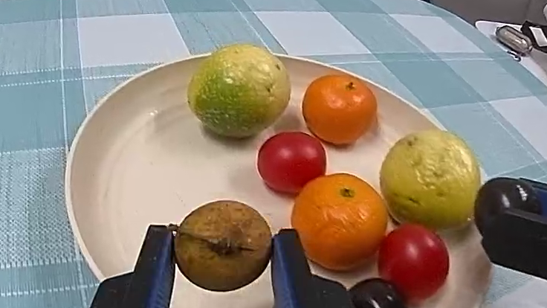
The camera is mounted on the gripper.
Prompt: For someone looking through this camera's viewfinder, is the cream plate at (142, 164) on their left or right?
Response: left

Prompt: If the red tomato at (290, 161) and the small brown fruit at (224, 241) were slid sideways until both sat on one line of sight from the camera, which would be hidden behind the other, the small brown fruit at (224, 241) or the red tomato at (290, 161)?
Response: the red tomato

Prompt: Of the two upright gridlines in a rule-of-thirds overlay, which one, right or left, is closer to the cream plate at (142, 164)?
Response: left

